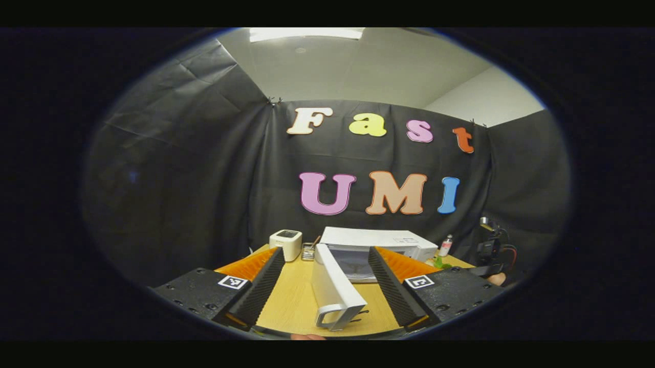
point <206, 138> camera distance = 21.9 inches
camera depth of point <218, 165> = 25.6 inches
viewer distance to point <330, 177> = 33.1 inches
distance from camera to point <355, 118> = 33.1 inches
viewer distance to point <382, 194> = 31.6 inches
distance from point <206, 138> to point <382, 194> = 36.0 inches
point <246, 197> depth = 34.1 inches
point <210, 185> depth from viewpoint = 24.3 inches
